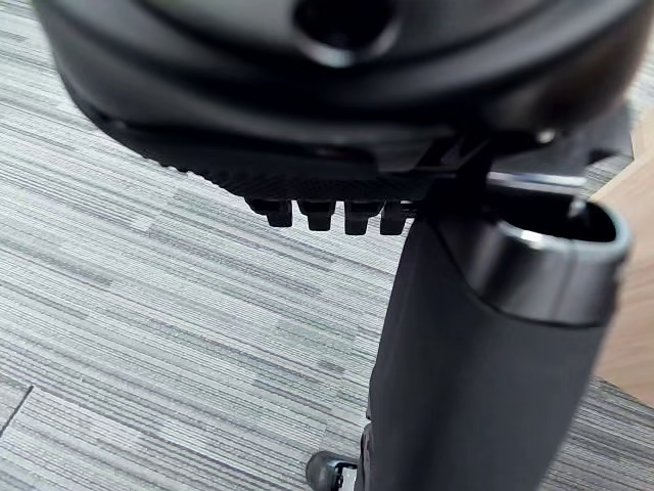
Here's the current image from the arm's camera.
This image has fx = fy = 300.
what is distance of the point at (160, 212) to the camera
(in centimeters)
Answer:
64.1
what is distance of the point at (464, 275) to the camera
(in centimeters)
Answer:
4.6
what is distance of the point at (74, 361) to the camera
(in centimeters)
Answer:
50.9
